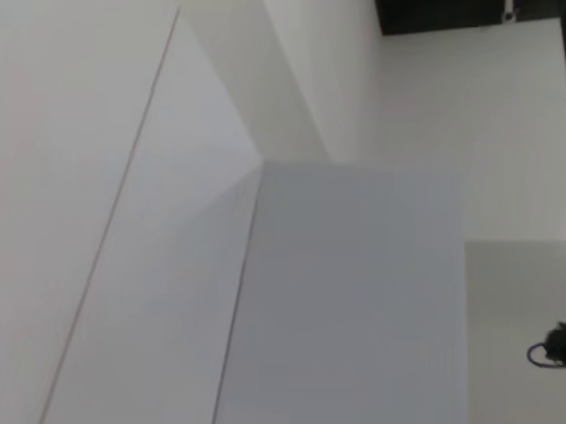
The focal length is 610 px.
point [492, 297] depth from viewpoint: 2.1 m.
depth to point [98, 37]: 0.7 m.
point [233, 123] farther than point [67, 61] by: 0.4 m.
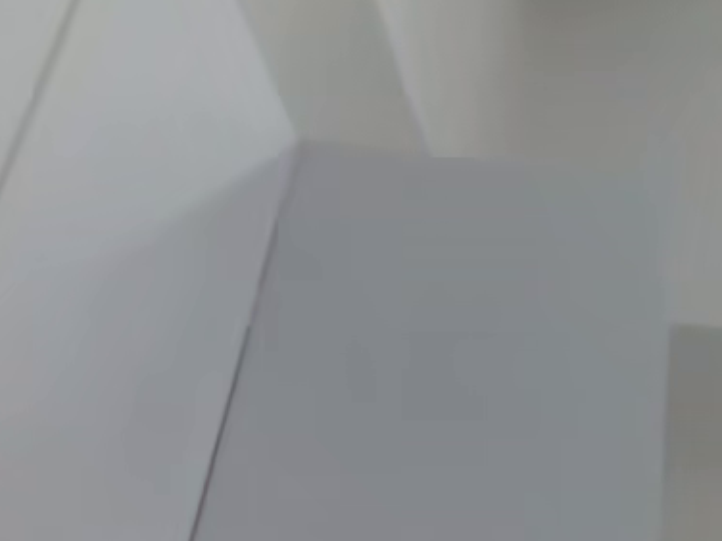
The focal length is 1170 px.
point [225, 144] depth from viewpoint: 1.1 m.
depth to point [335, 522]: 1.0 m.
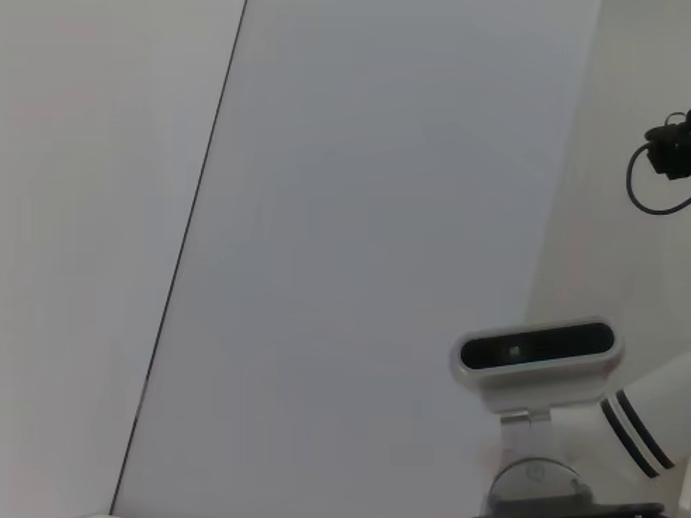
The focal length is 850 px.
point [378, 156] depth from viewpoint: 1.0 m.
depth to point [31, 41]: 0.7 m.
